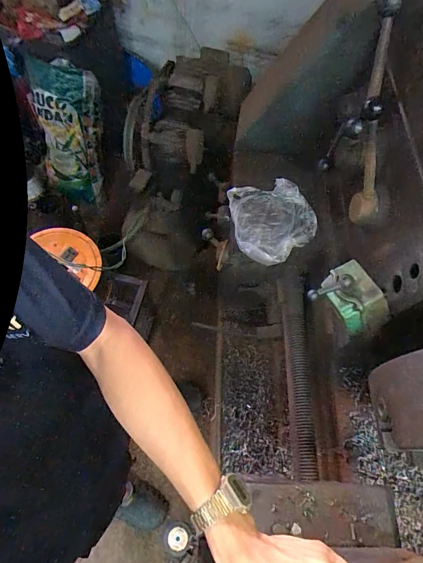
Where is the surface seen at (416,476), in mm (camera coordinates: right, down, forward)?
(393, 374, 663)

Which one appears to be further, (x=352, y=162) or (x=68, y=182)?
(x=68, y=182)

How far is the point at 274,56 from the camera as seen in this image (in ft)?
4.948

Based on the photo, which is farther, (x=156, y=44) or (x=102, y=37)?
(x=156, y=44)

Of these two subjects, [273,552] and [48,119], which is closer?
[273,552]

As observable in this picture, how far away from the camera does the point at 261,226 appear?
2.761 feet

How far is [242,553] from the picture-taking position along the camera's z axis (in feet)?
0.996

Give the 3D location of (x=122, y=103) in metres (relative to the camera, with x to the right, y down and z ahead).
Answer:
(-0.354, -0.713, 1.382)

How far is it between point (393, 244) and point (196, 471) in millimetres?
496

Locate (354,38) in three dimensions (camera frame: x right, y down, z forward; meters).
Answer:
(0.283, -0.481, 0.685)

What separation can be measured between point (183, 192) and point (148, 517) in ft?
3.751

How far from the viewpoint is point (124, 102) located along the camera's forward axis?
1379mm

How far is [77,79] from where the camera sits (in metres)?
1.359

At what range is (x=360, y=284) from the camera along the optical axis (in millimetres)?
545

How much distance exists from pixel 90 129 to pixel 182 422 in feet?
4.733

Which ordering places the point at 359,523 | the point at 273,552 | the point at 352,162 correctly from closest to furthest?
1. the point at 273,552
2. the point at 359,523
3. the point at 352,162

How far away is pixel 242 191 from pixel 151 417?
65.0cm

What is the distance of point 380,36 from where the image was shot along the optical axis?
642mm

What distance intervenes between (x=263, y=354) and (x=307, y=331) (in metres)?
0.244

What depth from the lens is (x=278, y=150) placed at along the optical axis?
876 mm

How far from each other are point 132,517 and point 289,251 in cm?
110.1

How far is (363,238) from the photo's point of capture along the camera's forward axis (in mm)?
666

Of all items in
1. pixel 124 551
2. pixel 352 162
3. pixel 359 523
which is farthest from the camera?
pixel 124 551
